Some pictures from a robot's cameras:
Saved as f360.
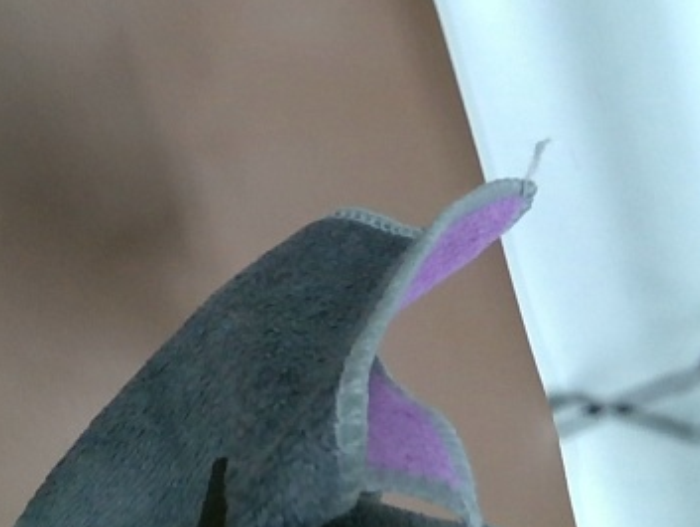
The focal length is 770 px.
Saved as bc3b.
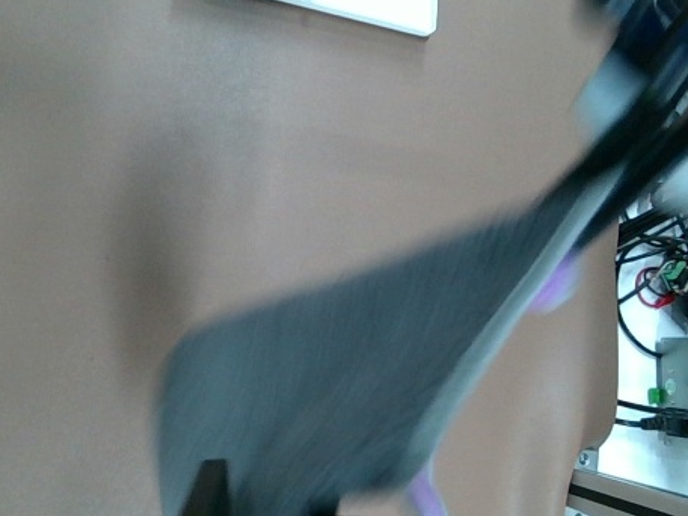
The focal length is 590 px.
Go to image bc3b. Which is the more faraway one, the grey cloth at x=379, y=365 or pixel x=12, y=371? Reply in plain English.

Depth comparison of the grey cloth at x=379, y=365 and pixel x=12, y=371: the farther is pixel x=12, y=371.

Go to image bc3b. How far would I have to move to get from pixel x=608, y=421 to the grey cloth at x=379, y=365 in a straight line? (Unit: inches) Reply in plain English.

The Euclidean distance from pixel x=608, y=421 to the grey cloth at x=379, y=365 measures 21.2 inches.

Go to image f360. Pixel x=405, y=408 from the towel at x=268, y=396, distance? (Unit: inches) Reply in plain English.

Pixel x=405, y=408 and the towel at x=268, y=396 sit about 1.1 inches from each other.

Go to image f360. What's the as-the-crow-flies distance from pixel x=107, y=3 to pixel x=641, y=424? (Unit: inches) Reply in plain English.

The vector from pixel x=107, y=3 to pixel x=641, y=424 has a length of 18.3 inches.

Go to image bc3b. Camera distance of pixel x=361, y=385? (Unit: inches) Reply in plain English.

The estimated depth of pixel x=361, y=385 from the camera is 6.4 inches.

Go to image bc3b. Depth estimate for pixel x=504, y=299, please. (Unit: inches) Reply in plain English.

Pixel x=504, y=299 appears at a camera distance of 6.5 inches.

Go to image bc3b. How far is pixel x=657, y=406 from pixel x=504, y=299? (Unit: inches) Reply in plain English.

The estimated distance from pixel x=504, y=299 to pixel x=657, y=406 is 23.3 inches.

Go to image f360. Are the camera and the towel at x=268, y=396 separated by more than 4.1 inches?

yes

